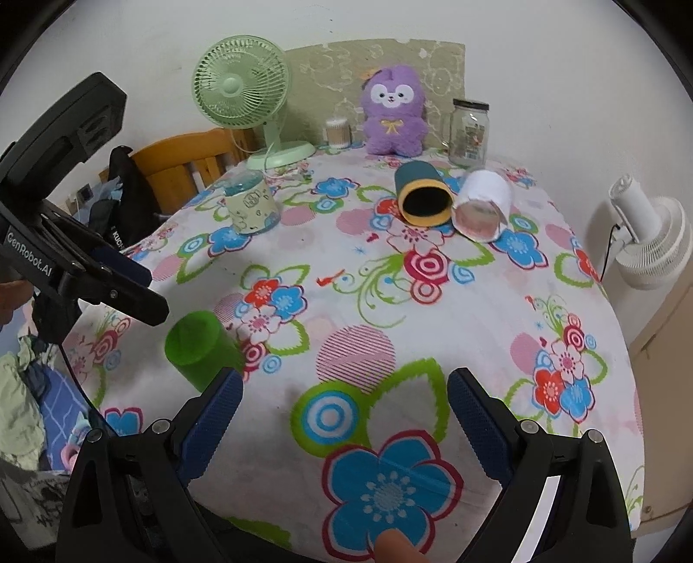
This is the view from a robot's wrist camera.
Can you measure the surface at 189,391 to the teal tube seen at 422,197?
Roughly 33.5 cm
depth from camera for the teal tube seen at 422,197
Roughly 31.8 cm
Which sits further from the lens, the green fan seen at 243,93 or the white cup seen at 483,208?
The green fan
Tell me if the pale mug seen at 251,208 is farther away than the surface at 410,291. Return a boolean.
True
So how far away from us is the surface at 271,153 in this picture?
Roughly 53.7 cm
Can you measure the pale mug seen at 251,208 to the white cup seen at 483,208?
Roughly 26.4 cm
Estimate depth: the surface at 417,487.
Roughly 12.4 cm
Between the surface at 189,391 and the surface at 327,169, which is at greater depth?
The surface at 327,169
